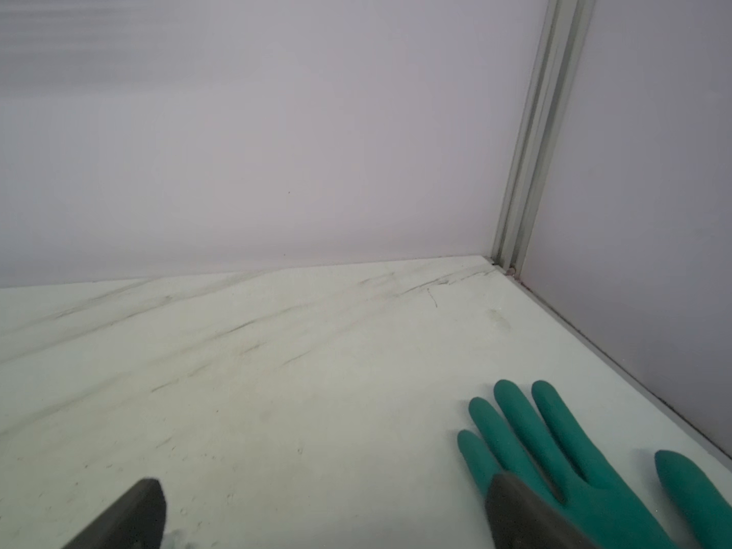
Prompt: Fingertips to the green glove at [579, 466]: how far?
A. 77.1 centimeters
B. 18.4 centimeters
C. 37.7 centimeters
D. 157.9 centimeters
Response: B.

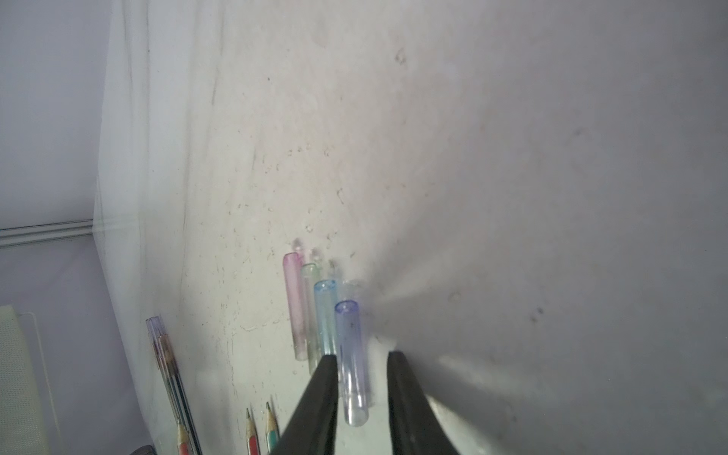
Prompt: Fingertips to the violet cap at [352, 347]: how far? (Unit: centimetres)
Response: 1.1 centimeters.

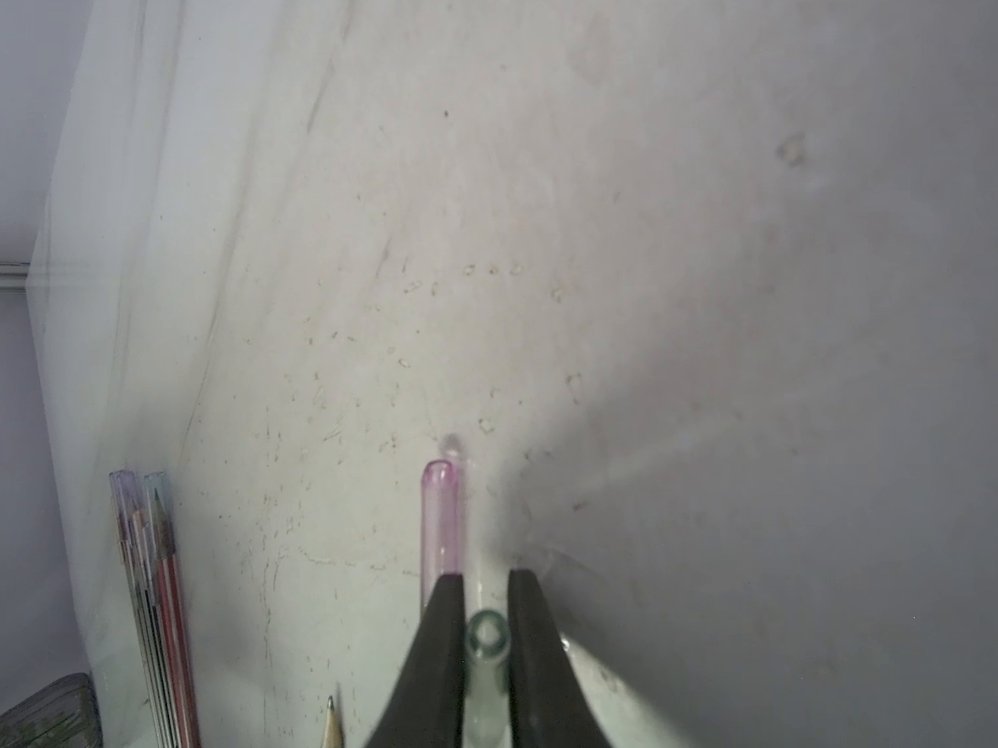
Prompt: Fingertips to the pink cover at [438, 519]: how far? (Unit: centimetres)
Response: 1.9 centimeters.

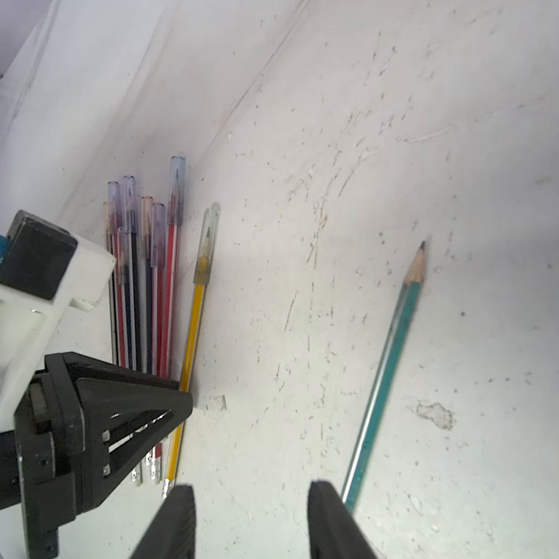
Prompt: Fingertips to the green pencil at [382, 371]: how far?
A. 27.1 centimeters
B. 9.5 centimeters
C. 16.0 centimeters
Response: B.

